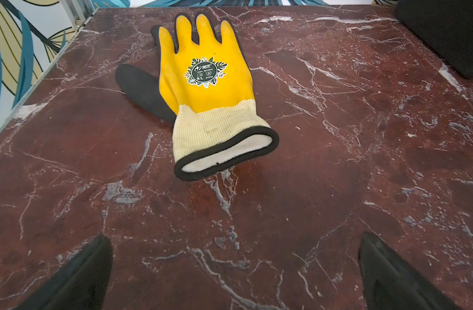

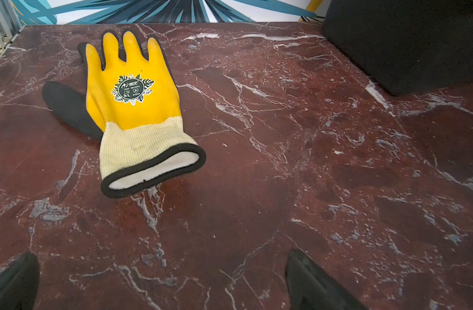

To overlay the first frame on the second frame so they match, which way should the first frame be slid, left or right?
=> left
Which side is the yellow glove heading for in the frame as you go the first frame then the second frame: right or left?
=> left
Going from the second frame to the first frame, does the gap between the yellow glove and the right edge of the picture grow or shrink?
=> shrink
